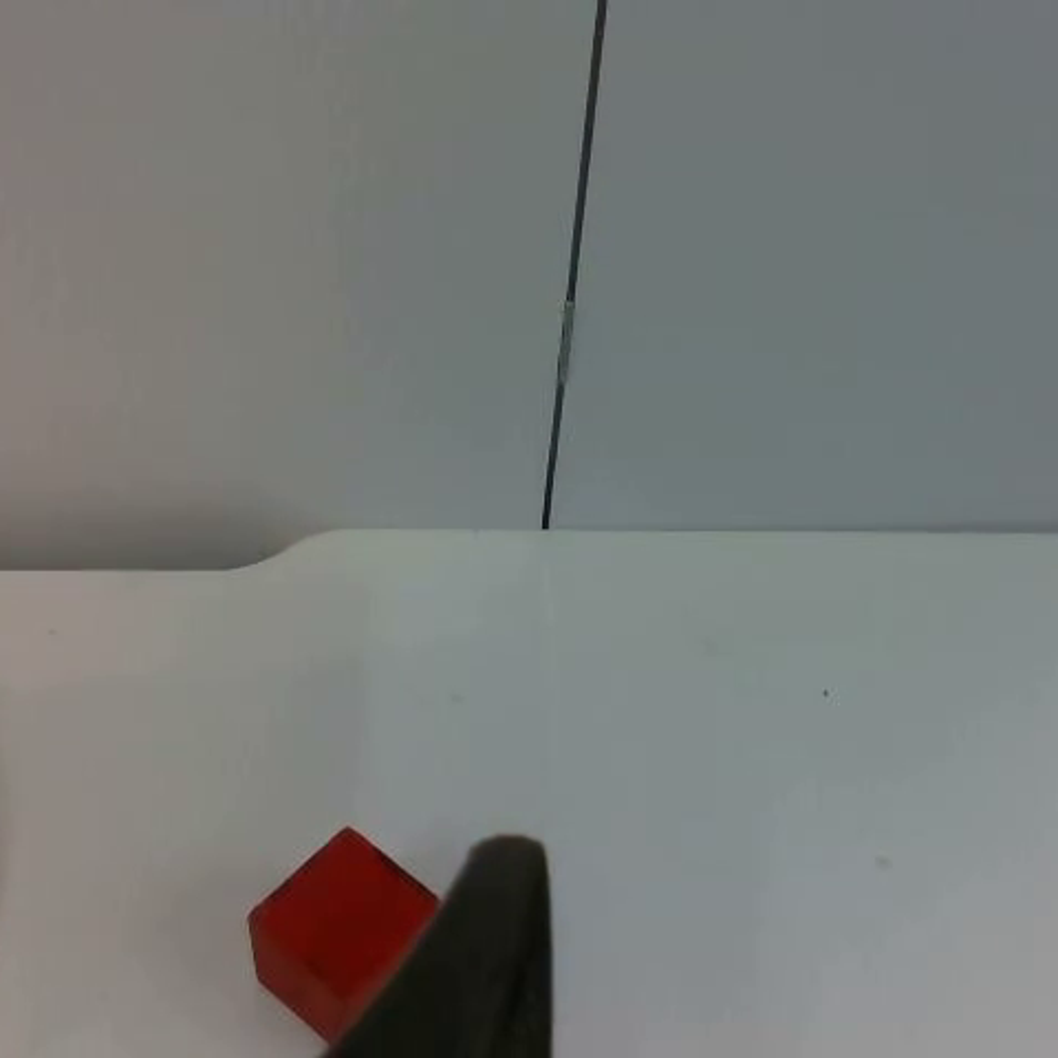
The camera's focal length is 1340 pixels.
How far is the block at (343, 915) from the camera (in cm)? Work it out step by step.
Real size ≈ 6.5 cm
Opposite edges: (276, 998), (389, 860)
Size in the image = √((389 - 276)² + (998 - 860)²) = 178 px
Depth = focal length · real size / size in the image = 1340 · 6.5 / 178 = 48.9 cm
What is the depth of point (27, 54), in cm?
48.9
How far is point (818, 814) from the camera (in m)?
0.596
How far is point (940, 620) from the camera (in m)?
0.693
